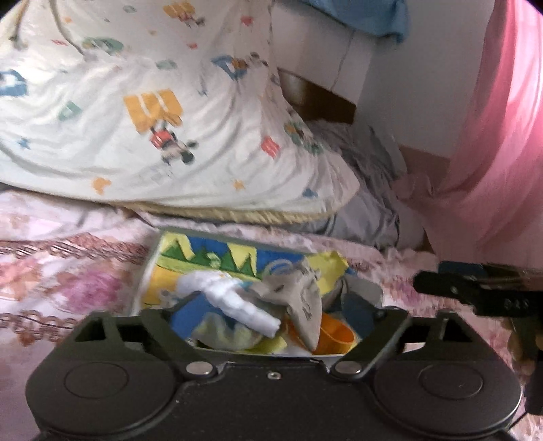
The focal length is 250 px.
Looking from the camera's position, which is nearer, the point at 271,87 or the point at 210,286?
the point at 210,286

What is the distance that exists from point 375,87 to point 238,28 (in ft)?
3.239

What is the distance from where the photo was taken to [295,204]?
1.721 ft

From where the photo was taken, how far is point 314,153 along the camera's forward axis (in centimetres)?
58.3

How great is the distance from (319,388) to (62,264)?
39.7 cm

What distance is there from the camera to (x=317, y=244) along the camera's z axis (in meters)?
0.554

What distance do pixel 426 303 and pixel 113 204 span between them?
68.5 cm

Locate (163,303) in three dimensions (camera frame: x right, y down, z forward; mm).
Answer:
(-145, 90, 300)

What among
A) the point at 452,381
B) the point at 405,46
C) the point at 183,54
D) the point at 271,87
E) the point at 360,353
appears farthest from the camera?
the point at 405,46

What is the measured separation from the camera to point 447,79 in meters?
0.832

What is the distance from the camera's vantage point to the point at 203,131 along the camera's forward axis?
0.440m

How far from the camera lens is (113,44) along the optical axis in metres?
0.440

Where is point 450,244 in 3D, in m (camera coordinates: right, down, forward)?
(0.648, 0.038, 0.775)

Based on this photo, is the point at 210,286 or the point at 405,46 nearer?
the point at 210,286

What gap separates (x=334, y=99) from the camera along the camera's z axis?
1265 mm

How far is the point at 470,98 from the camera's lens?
0.741 metres

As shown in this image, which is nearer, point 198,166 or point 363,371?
point 363,371

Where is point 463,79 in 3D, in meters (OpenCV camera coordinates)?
(0.862, -0.705, 0.750)

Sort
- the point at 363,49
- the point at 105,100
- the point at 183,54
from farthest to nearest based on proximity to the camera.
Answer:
the point at 363,49 → the point at 183,54 → the point at 105,100

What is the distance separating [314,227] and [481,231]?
69.1cm

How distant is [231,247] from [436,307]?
0.487 meters

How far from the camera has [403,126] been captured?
43.39 inches

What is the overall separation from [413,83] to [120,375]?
1.499m
